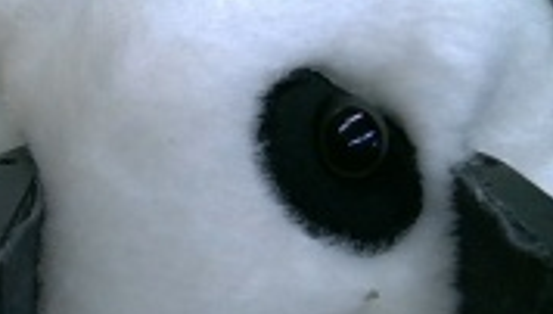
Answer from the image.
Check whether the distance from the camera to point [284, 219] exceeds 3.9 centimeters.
yes

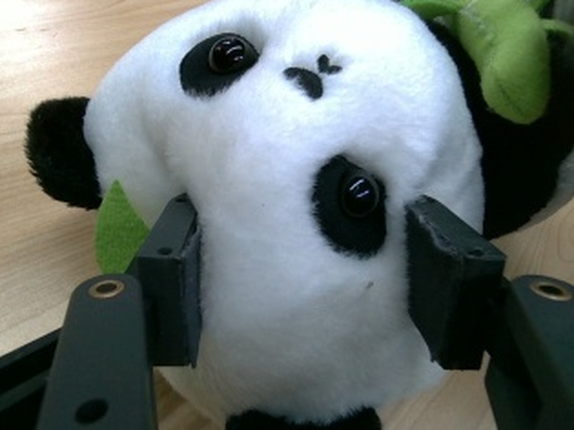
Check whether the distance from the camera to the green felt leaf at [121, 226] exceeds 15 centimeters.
no

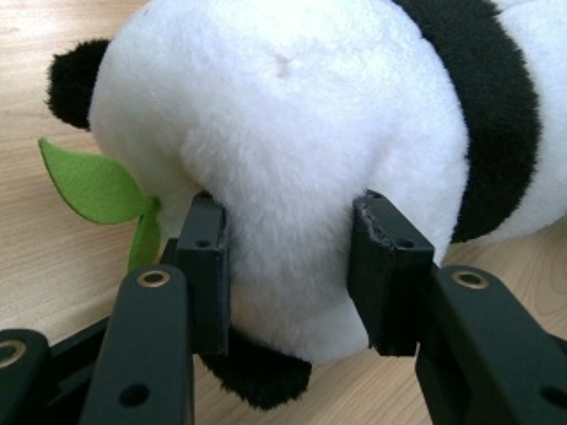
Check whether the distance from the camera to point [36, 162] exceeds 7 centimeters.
yes

